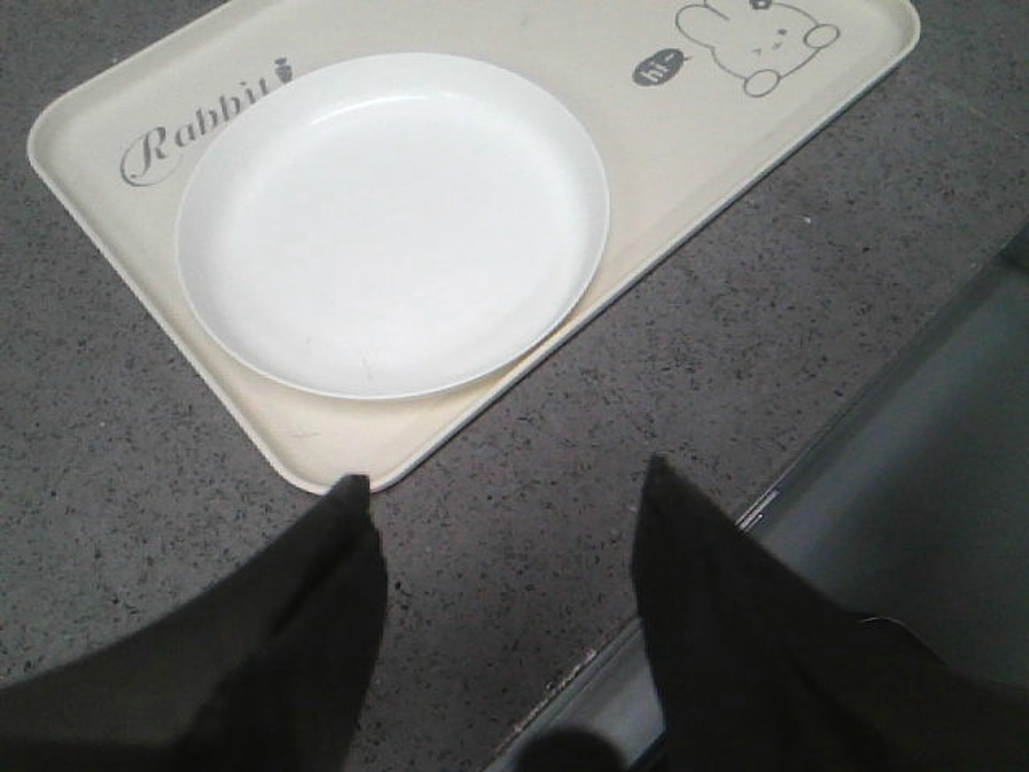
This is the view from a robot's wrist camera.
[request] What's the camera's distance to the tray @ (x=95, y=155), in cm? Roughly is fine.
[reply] Estimated at 38 centimeters.
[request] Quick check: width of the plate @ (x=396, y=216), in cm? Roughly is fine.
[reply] Best guess: 18 centimeters.
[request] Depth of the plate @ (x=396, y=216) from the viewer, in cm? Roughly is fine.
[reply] About 35 centimeters.
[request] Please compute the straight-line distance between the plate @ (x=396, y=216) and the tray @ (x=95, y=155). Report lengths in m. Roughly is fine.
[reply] Somewhere around 0.15 meters.
